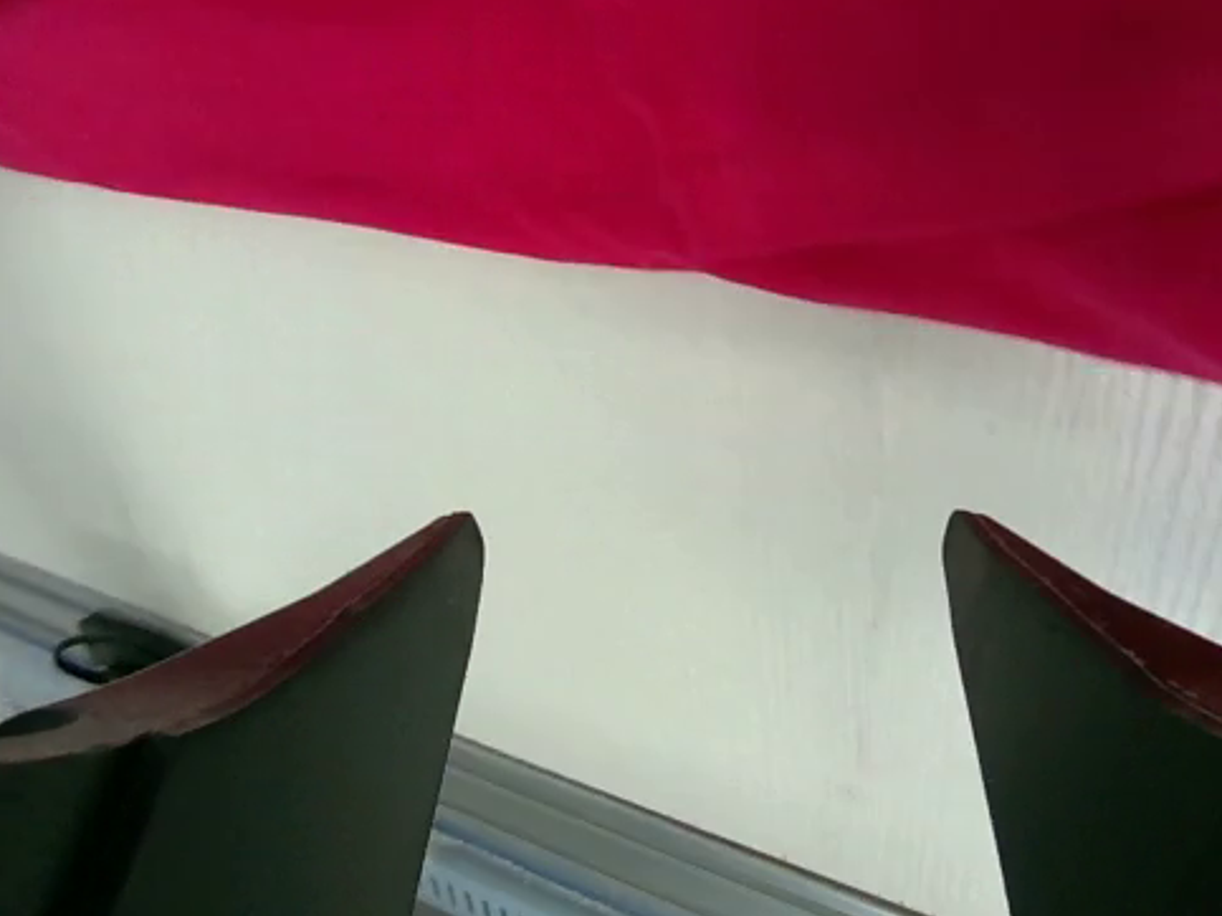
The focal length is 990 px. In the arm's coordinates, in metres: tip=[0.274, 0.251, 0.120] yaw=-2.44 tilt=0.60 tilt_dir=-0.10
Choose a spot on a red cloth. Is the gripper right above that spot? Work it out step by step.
Red cloth: pixel (1134, 84)
Going straight down, the gripper lands at: (910, 319)
Gap right in the image: about 0.042 m
Gap up in the image: about 0.056 m
Image right, in the arm's axes = (cos(yaw), sin(yaw)) = (cos(-2.44), sin(-2.44)) = (-0.764, -0.645)
Image up, in the arm's axes = (-sin(yaw), cos(yaw)) = (0.645, -0.764)
Move = gap right * image right + gap up * image up = 0.042 * (-0.764, -0.645) + 0.056 * (0.645, -0.764) = (0.004, -0.070) m
Goal = tip + move = (0.274, 0.251) + (0.004, -0.070) = (0.278, 0.181) m
Distance to move = sqrt(0.004^2 + (-0.070)^2) = 0.070 m
Lined up (within 0.02 m)? 0.070 >= 0.02, so no
